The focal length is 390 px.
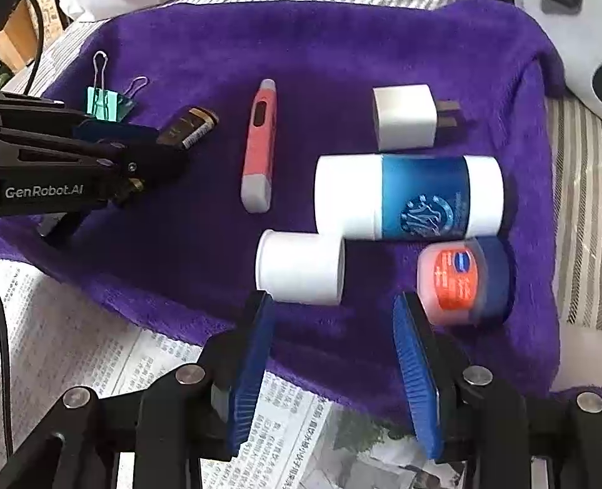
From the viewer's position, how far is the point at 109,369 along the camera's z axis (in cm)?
17.2

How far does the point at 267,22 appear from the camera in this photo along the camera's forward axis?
0.757 ft

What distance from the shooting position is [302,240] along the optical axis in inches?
5.81

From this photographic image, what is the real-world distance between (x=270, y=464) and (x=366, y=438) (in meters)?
0.041

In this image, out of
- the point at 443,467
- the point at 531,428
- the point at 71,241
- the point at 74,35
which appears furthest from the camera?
the point at 74,35

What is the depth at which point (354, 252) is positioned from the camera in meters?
0.170

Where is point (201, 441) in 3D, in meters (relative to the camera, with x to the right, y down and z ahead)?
(-0.021, 0.041, 0.070)

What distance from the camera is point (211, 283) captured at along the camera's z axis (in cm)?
17.8

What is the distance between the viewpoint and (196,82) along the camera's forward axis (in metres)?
0.246

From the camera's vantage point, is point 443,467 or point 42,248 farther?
point 42,248

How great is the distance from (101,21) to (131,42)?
0.156m

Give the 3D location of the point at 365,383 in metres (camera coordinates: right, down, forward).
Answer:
(0.020, 0.045, 0.117)

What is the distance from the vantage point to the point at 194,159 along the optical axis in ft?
0.700

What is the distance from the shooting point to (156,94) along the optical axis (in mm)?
251

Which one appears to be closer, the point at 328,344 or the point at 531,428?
the point at 531,428

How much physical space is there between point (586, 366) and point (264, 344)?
13.6 cm

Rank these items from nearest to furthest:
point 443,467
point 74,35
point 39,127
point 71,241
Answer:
point 443,467 → point 39,127 → point 71,241 → point 74,35

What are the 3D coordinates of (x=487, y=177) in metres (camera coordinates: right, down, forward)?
(0.072, -0.025, 0.135)

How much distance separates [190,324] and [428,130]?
0.454 ft

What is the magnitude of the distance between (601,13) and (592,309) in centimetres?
15.4

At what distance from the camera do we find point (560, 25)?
154 millimetres

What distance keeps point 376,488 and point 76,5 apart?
1.694 feet

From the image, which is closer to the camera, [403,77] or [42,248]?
[42,248]
